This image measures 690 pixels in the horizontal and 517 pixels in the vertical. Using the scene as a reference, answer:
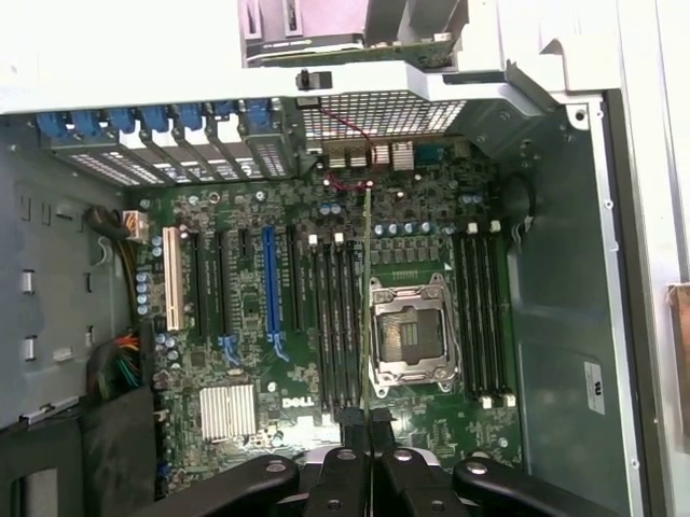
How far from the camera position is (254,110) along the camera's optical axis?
9.87 inches

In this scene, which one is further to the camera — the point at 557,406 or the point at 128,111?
the point at 557,406

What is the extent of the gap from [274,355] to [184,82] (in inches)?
8.87

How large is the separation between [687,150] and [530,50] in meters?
0.182

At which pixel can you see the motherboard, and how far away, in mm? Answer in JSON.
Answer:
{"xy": [443, 425], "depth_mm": 364}

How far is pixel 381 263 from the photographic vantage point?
37.0 cm

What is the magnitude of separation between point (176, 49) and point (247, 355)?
0.291 meters

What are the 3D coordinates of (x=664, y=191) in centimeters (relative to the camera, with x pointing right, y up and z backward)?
(31.1, 7.0, -40.7)

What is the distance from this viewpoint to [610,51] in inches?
9.14

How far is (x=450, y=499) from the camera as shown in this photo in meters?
0.080

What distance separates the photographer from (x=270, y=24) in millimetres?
389

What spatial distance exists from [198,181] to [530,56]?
266mm

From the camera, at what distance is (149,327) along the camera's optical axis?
352 mm

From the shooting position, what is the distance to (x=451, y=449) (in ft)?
1.191

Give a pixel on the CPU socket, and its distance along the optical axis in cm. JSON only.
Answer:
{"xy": [411, 333], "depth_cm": 36.5}

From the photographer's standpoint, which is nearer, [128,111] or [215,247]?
[128,111]

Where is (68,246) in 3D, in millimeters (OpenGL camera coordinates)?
(-186, 12, -284)

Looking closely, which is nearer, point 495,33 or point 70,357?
point 70,357

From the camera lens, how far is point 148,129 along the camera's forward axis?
26.0 cm

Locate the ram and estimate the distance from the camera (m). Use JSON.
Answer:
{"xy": [352, 312], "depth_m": 0.363}
